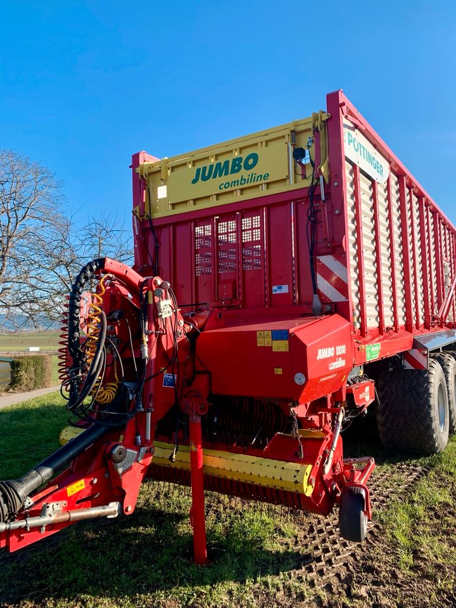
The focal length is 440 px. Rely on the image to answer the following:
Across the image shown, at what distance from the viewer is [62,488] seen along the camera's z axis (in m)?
2.44

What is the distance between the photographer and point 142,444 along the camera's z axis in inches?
110

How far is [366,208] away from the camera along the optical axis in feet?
12.7

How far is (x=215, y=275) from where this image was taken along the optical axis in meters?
4.11

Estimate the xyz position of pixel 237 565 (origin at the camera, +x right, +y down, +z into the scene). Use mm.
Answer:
(60, 1699, 2861)

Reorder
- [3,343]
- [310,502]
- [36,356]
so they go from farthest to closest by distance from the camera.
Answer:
[3,343], [36,356], [310,502]

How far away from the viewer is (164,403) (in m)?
2.95

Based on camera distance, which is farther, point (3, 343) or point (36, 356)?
point (3, 343)

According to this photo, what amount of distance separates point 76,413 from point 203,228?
2.14 metres

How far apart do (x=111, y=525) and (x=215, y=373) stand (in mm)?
1697

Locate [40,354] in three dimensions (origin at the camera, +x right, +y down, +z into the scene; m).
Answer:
(-5.84, 1.57, 13.68)

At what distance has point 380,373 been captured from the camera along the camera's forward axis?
4.81 meters

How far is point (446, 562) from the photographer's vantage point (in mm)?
2918

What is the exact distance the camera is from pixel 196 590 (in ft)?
8.59

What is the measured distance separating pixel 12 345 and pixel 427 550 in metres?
59.2

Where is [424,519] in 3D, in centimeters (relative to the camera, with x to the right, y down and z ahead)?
(157, 172, 352)

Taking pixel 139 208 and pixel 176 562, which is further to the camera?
pixel 139 208

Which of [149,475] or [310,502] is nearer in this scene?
[310,502]

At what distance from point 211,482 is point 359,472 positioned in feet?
3.44

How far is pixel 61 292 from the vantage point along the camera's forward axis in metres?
14.4

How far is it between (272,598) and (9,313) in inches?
554

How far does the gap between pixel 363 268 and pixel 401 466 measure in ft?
7.95

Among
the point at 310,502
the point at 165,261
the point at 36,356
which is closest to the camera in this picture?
the point at 310,502
